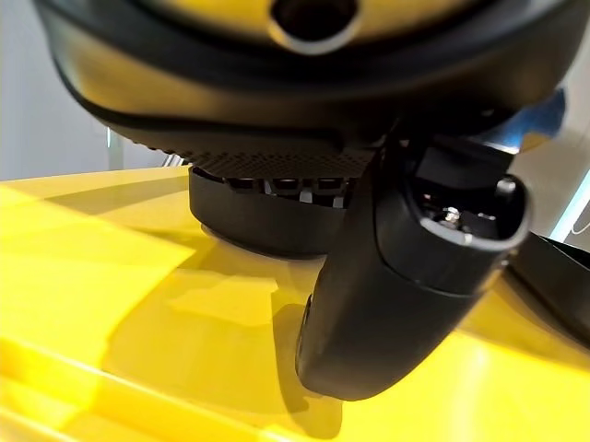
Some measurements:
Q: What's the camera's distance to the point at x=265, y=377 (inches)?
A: Approx. 4.0 inches.
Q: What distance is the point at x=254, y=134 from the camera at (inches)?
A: Approx. 2.2 inches.
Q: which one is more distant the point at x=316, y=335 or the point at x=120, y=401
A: The point at x=120, y=401.
